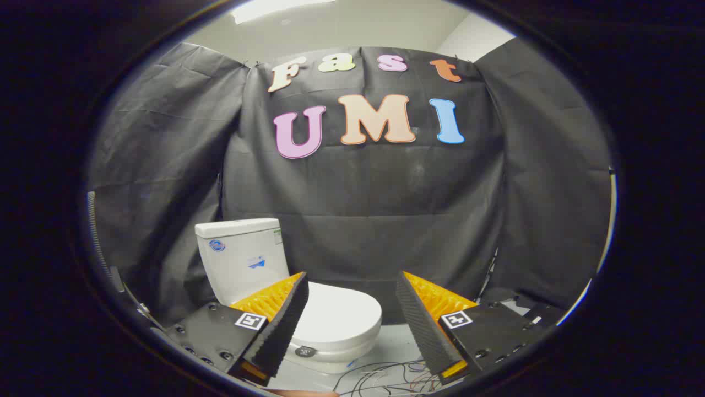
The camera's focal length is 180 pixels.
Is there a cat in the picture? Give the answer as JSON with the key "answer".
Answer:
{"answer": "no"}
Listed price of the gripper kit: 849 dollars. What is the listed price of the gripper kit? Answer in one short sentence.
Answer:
The gripper kit is listed at 849 dollars.
Guess how far the spot at pixel [339, 314] is from the lens. Use mm.
Answer:
403
ok so the white tank at pixel [242, 257] and the point at [443, 252], which one is further away from the camera in this shot
Answer:
point at [443, 252]
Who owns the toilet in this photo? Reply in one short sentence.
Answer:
The photo can't tell me who owns the toilet.
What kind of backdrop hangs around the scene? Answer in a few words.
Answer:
Black fabric curtains
